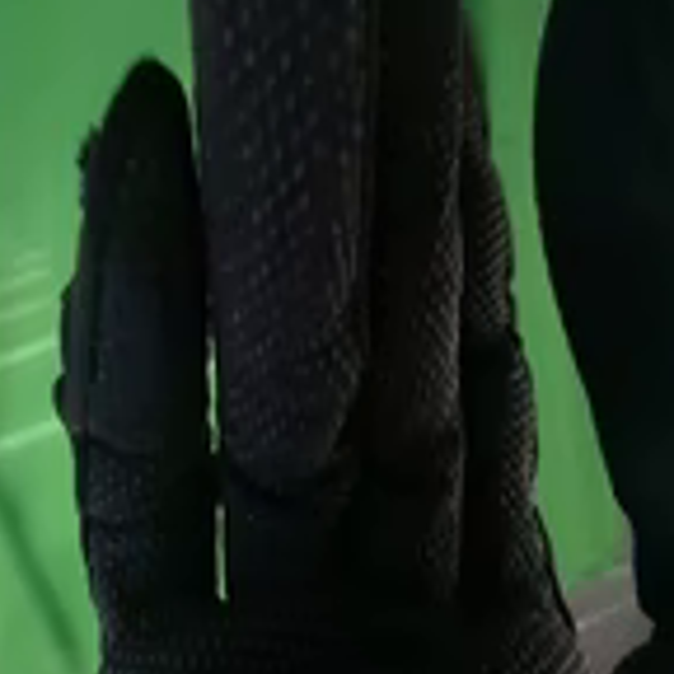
Is pixel column 53, row 184 more distant from the camera than 87 centimetres? Answer yes or no.
Yes.
How far does pixel column 2, row 311 lie from the point of view of this shot?
Approximately 113.5 centimetres.
Am I right that pixel column 30, row 259 is closer to the camera than pixel column 587, row 493, or not? Answer yes or no.
Yes.
Is pixel column 484, row 67 located more distant from the camera compared to pixel column 587, row 526? Answer yes or no.
No.
So how far away from us is pixel column 21, row 512 in this picture?
Approximately 119.7 centimetres.
Report the point-to-point distance between pixel column 21, row 512 and pixel column 484, row 67.
Approximately 120.8 centimetres.
